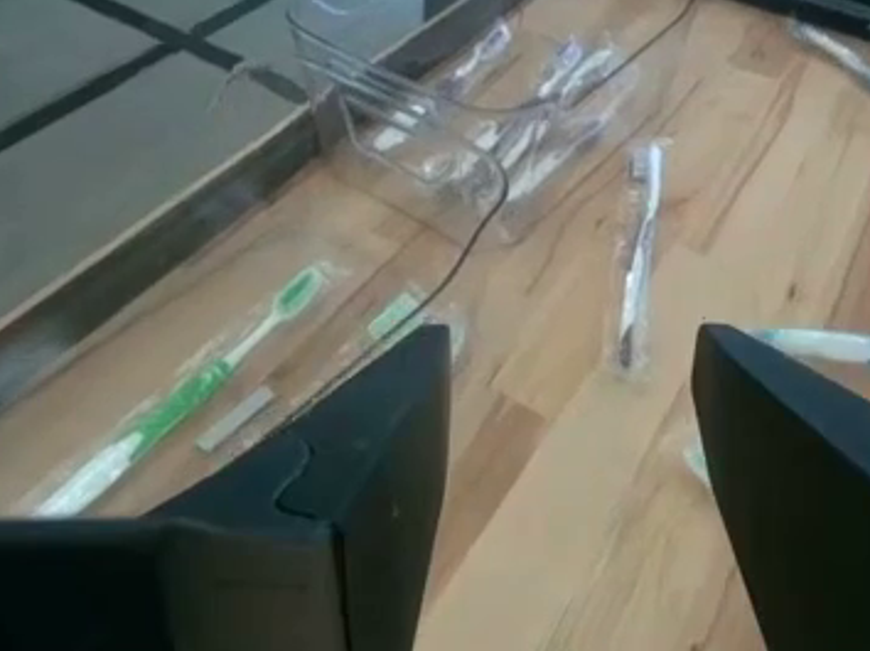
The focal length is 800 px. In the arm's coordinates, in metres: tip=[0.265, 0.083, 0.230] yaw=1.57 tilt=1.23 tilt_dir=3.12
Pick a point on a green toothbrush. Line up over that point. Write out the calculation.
Green toothbrush: pixel (185, 401)
Where the gripper would land: below the picture
Offset right in the picture ≈ -0.154 m
Offset up in the picture ≈ 0.158 m
Picture right, in the arm's axes = (cos(yaw), sin(yaw)) = (cos(1.57), sin(1.57)) = (0.001, 1.000)
Picture up, in the arm's axes = (-sin(yaw), cos(yaw)) = (-1.000, 0.001)
Move = offset right · picture right + offset up · picture up = -0.154 · (0.001, 1.000) + 0.158 · (-1.000, 0.001) = (-0.158, -0.154) m
Goal = tip + move = (0.265, 0.083) + (-0.158, -0.154) = (0.107, -0.071) m
Length of the move = √((-0.158)² + (-0.154)²) = 0.221 m
Already lined up (within 0.02 m)? 0.221 ≥ 0.02, so no
